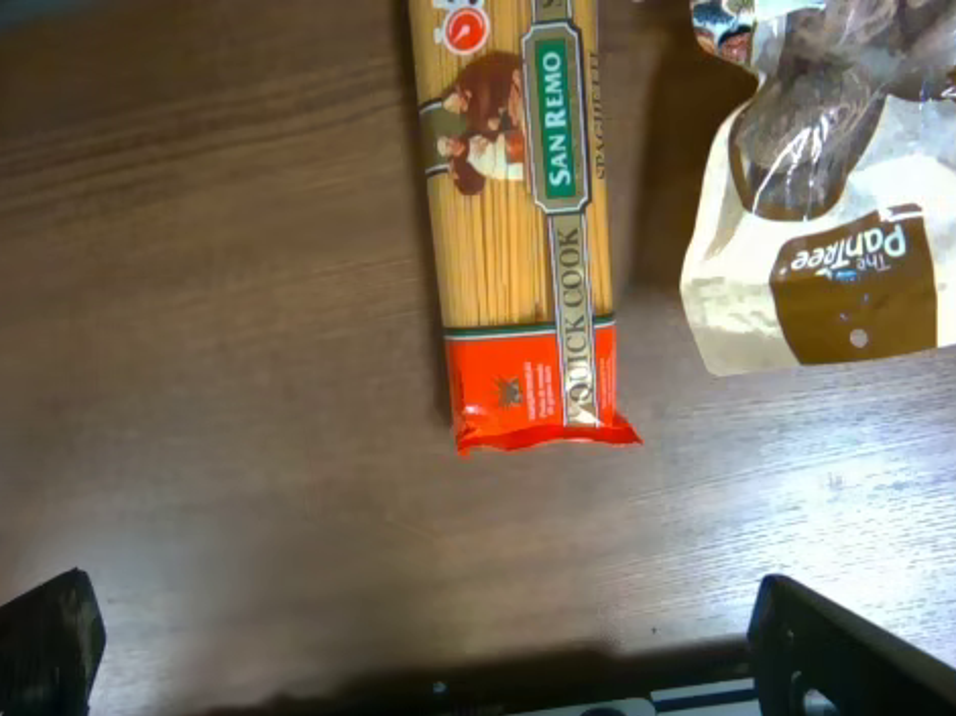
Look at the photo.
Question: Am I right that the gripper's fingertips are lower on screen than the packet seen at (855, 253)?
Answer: Yes

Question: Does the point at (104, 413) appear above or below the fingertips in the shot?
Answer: Above

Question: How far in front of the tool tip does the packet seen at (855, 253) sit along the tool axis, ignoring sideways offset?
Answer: Around 22.1 cm

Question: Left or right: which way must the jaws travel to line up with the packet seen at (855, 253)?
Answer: Right

